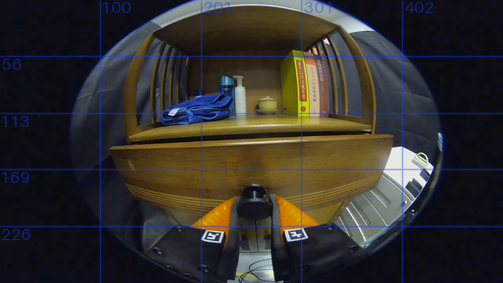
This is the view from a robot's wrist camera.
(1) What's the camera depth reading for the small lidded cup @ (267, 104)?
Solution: 0.474 m.
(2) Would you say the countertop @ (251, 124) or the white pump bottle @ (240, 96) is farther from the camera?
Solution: The white pump bottle.
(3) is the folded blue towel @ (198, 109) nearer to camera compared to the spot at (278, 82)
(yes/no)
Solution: Yes.
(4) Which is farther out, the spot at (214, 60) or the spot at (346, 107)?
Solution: The spot at (214, 60).
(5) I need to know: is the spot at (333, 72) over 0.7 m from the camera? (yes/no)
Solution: No.
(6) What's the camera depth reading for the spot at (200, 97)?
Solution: 0.333 m.
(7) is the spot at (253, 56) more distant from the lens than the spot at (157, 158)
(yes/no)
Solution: Yes.
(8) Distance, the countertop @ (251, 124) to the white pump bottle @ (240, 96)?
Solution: 0.349 m.
